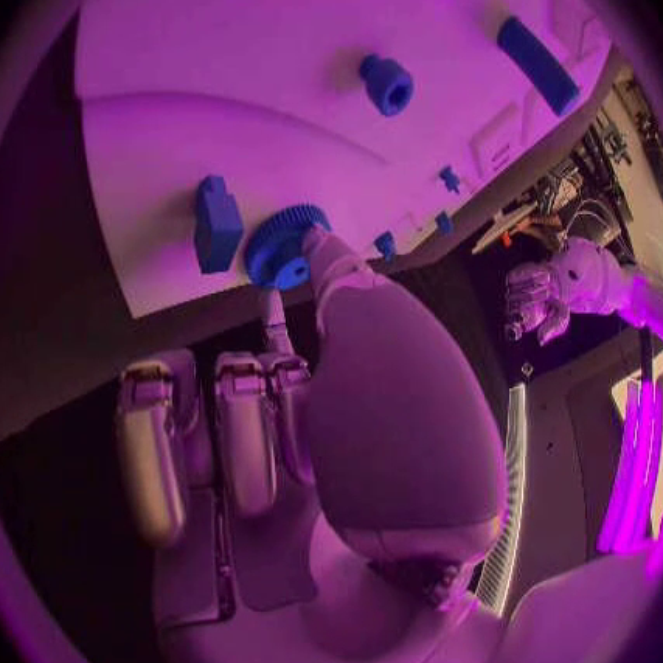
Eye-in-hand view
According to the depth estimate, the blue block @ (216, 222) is 61 mm from the camera.
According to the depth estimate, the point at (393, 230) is 224 mm from the camera.
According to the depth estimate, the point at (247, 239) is 113 mm from the camera.
